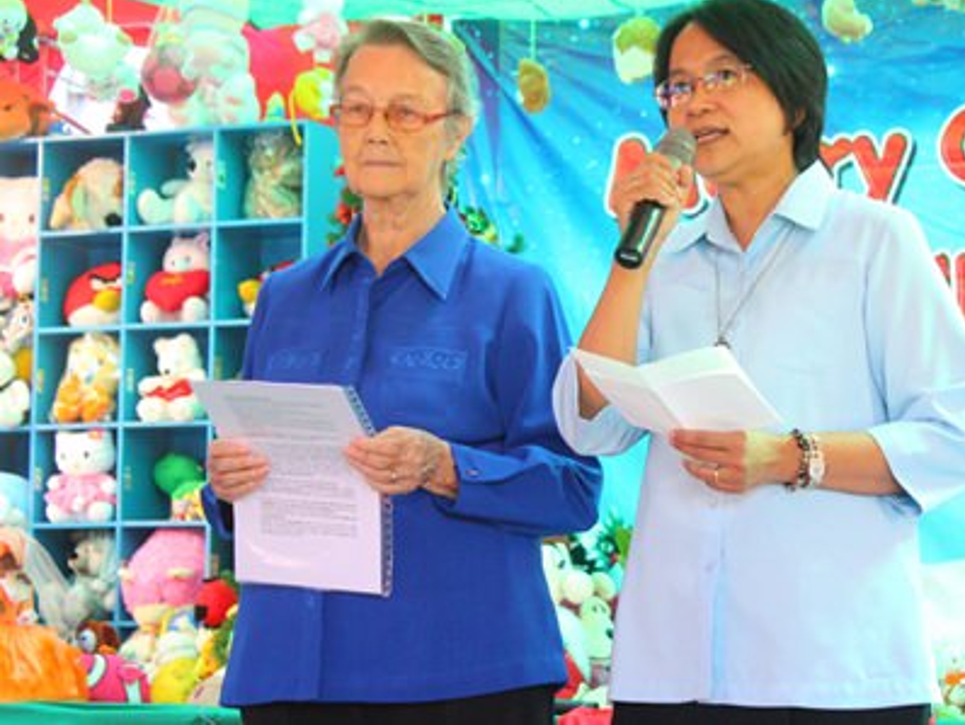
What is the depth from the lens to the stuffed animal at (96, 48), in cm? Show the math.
Edges: (62, 14), (135, 92)
True span across the line of sight ≈ 33.2 cm
Apparent span = √((135 − 62)² + (92 − 14)²) = 107 px
Focal length ≈ 1730 px
Depth = focal length × true span / apparent span = 1730 × 33.2 / 107 = 536.8 cm
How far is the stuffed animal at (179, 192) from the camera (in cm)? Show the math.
Edges: (193, 141), (192, 224)
True span across the line of sight ≈ 29.3 cm
Apparent span = √((193 − 192)² + (224 − 141)²) = 83 px
Depth = focal length × true span / apparent span = 1730 × 29.3 / 83 = 610.7 cm
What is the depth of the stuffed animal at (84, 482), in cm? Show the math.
Edges: (80, 430), (80, 523)
True span across the line of sight ≈ 32.9 cm
Apparent span = 523 − 430 = 93 px
Depth = focal length × true span / apparent span = 1730 × 32.9 / 93 = 612.0 cm
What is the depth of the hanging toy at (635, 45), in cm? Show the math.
Edges: (639, 15), (627, 84)
True span across the line of sight ≈ 20.6 cm
Apparent span = √((639 − 627)² + (84 − 15)²) = 70 px
Depth = focal length × true span / apparent span = 1730 × 20.6 / 70 = 509.1 cm
